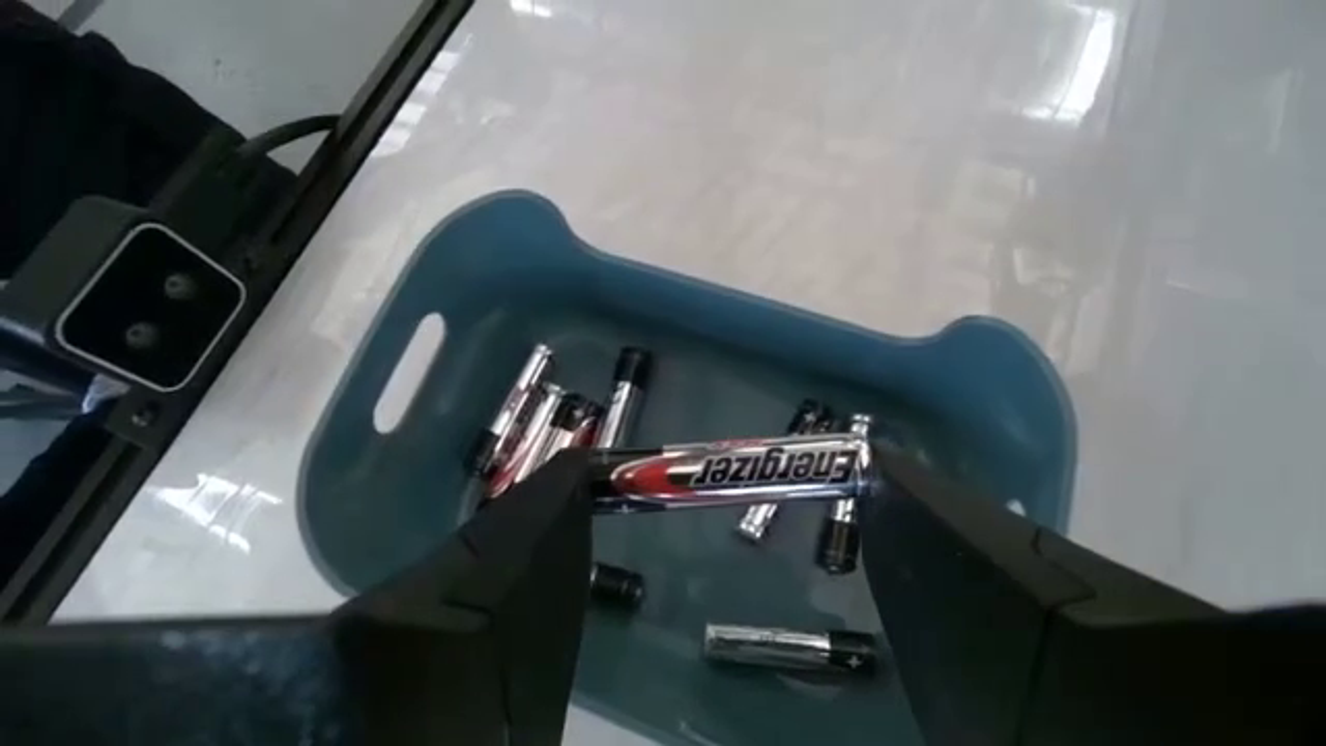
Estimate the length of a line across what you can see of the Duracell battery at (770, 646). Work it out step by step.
Physical size ≈ 4.4 cm
Edges: (703, 641), (876, 655)
Apparent size = sqrt((876 - 703)^2 + (655 - 641)^2) = 174 px
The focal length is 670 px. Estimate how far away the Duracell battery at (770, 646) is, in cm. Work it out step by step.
Depth = focal length * physical size / apparent size = 670 * 4.4 / 174 = 16.9 cm
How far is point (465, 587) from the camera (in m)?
0.063
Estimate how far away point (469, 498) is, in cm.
19.9
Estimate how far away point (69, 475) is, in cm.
21.9
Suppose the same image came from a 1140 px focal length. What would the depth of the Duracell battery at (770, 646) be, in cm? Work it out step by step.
Depth = focal length * physical size / apparent size = 1140 * 4.4 / 174 = 28.8 cm
